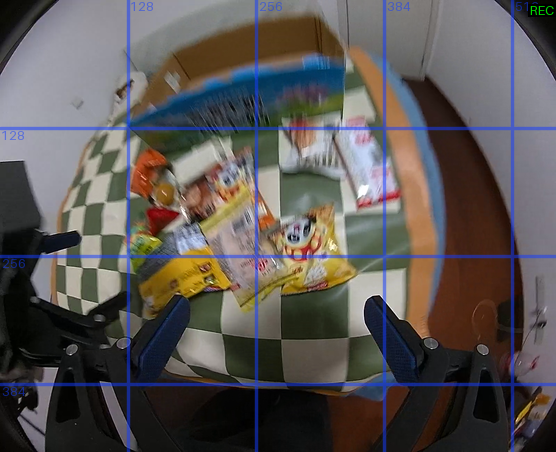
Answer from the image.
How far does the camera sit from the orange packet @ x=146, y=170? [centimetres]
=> 29.0
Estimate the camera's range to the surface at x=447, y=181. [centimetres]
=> 83.1
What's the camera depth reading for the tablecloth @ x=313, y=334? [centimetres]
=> 21.6
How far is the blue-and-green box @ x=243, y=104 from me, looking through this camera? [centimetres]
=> 24.4
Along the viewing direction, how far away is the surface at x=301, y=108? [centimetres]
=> 25.4
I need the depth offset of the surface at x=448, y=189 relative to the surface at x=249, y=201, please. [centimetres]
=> 56.7
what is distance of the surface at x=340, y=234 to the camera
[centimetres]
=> 23.1
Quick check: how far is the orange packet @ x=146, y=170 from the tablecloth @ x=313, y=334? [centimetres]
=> 33.9
